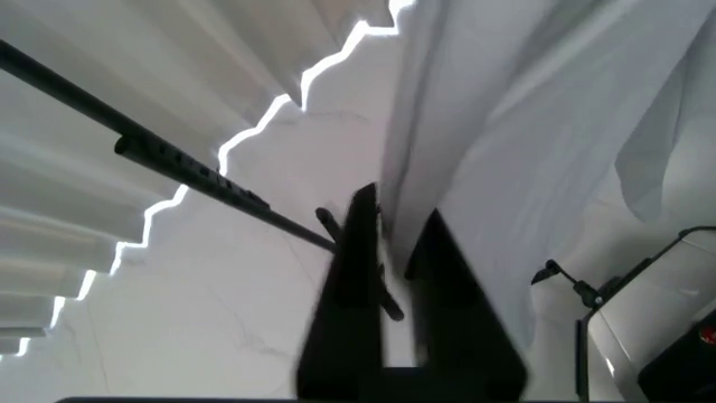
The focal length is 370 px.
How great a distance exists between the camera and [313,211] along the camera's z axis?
1.16 meters

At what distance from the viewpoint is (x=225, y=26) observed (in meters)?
1.02

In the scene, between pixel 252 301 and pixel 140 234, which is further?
pixel 140 234

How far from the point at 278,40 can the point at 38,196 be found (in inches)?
33.54

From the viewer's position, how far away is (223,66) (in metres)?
1.12

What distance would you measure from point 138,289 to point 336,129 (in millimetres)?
909

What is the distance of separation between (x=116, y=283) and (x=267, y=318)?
2.185 ft

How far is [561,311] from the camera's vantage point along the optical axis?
2.793 ft

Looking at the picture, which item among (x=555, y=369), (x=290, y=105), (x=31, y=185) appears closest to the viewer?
(x=555, y=369)

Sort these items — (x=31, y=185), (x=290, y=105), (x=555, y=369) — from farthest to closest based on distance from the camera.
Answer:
1. (x=290, y=105)
2. (x=31, y=185)
3. (x=555, y=369)

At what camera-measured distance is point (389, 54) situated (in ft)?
4.16

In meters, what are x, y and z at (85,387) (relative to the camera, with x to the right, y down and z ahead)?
(-0.934, 0.641, 1.248)

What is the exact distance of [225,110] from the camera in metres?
1.23

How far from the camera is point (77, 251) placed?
4.087 feet

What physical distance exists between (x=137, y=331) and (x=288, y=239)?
638mm

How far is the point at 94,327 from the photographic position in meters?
1.31

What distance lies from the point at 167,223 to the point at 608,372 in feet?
4.46

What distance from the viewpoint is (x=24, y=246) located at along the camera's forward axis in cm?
112.7

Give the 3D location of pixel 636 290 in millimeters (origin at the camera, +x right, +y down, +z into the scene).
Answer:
(470, 147, 605)

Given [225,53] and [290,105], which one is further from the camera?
[290,105]

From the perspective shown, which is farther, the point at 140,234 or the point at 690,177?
the point at 140,234

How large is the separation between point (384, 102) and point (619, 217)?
2.419 ft

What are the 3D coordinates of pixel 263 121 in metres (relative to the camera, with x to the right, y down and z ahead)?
(-0.339, -0.300, 1.341)
